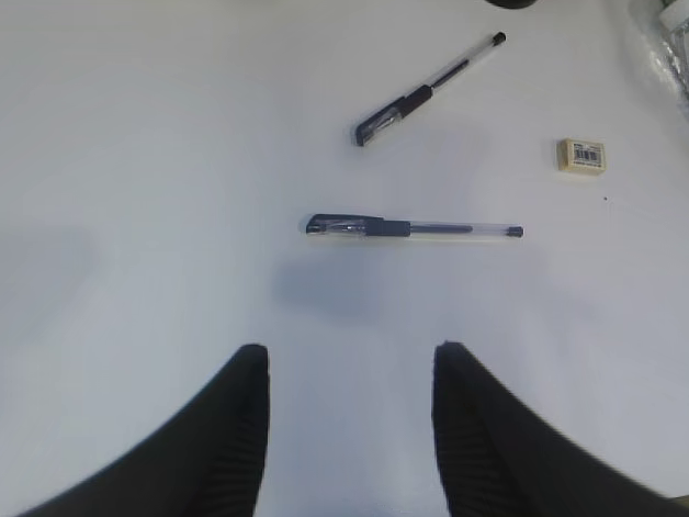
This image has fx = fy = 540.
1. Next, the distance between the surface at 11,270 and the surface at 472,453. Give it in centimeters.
About 27.6 cm
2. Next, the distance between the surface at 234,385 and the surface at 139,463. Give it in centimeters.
About 2.4 cm
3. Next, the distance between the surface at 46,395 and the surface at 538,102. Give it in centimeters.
About 37.1 cm
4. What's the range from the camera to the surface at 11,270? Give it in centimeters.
About 28.5 cm
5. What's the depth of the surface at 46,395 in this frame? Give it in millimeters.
About 279 mm
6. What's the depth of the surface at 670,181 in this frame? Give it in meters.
About 0.421 m
